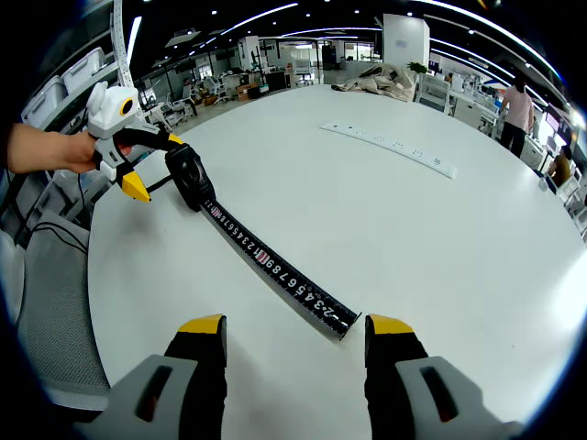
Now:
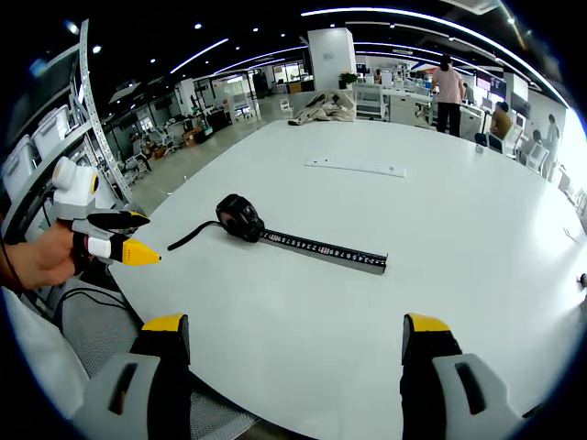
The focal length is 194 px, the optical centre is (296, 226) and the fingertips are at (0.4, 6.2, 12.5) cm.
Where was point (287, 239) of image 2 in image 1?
[226, 220]
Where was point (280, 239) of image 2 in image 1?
[219, 216]
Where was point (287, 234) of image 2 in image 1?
[230, 213]
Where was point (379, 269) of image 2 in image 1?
[333, 333]
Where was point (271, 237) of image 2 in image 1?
[213, 211]
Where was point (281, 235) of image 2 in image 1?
[223, 211]
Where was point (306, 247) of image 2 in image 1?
[241, 241]
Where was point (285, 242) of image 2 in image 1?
[223, 223]
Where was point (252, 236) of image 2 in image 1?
[193, 201]
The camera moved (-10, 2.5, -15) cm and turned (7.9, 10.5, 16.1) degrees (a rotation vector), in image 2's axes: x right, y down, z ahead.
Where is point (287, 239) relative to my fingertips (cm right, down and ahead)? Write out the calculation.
Same point in image 1: (226, 220)
Lens distortion: small
With the camera's turn undone = (226, 220) rotated by (-7.9, -10.5, -16.1) degrees = (187, 274)
Shift in x = 187 − 287 = -100 px
Pixels from centre = 187 − 296 = -109 px
Depth = (focal length × move right − pixels from centre × move ahead) / shift = (194 × (-10) − (-109) × (-15)) / (-100) = (-1940 − 1635) / (-100) = -3575 / (-100) = 35.8 cm
Right of the camera = (x − centre x) × depth / focal length = (287 − 296) × 35.8 / 194 = -1.7 cm
Down from the camera = (y − centre y) × depth / focal length = (239 − 226) × 35.8 / 194 = 2.4 cm
Offset = (right, down, depth) − fingertips = (-1.7, 2.4, 35.8) − (0.4, 6.2, 12.5) = (-2.1, -3.8, 23.3) cm
Would closing now pinch that exact spot? no
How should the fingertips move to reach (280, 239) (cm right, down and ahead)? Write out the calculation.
Same point in image 1: (219, 216)
Lens distortion: small
With the camera's turn undone = (219, 216) rotated by (-7.9, -10.5, -16.1) degrees = (178, 272)
Shift in x = 178 − 280 = -102 px
Pixels from centre = 178 − 296 = -118 px
Depth = (focal length × move right − pixels from centre × move ahead) / shift = (194 × (-10) − (-118) × (-15)) / (-102) = (-1940 − 1770) / (-102) = -3710 / (-102) = 36.4 cm
Right of the camera = (x − centre x) × depth / focal length = (280 − 296) × 36.4 / 194 = -3.0 cm
Down from the camera = (y − centre y) × depth / focal length = (239 − 226) × 36.4 / 194 = 2.4 cm
Offset = (right, down, depth) − fingertips = (-3.0, 2.4, 36.4) − (0.4, 6.2, 12.5) = (-3.4, -3.8, 23.9) cm
Would closing now pinch that exact spot? no
